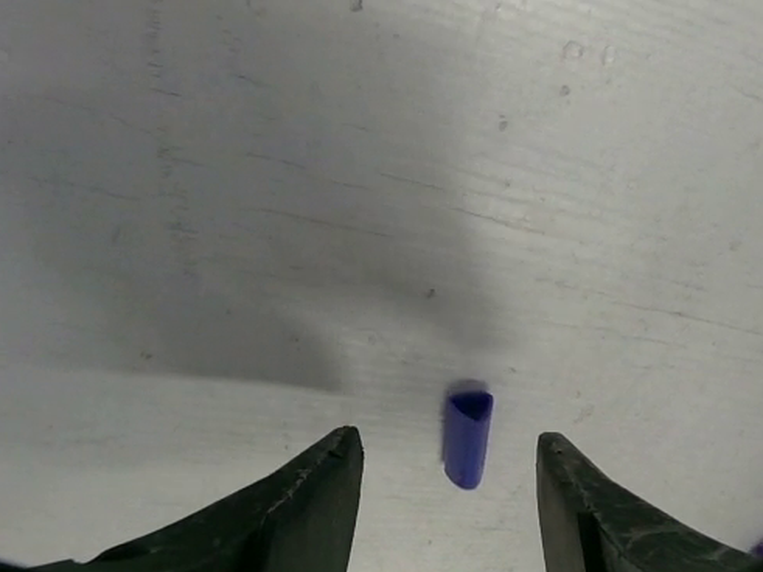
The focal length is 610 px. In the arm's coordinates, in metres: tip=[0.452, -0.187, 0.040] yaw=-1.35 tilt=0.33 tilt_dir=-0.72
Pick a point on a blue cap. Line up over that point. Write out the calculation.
Blue cap: at (468, 440)
Where the gripper would land: (426, 384)
Error right in the picture ≈ 0.010 m
Error up in the picture ≈ -0.015 m
Picture right, in the arm's axes = (cos(yaw), sin(yaw)) = (cos(-1.35), sin(-1.35)) = (0.219, -0.976)
Picture up, in the arm's axes = (-sin(yaw), cos(yaw)) = (0.976, 0.219)
Move = error right · picture right + error up · picture up = 0.010 · (0.219, -0.976) + (-0.015) · (0.976, 0.219) = (-0.012, -0.013) m
Goal = tip + move = (0.452, -0.187) + (-0.012, -0.013) = (0.440, -0.200) m
Length of the move = √((-0.012)² + (-0.013)²) = 0.018 m
Lined up before moving (within 0.02 m)? 0.018 < 0.02, so yes
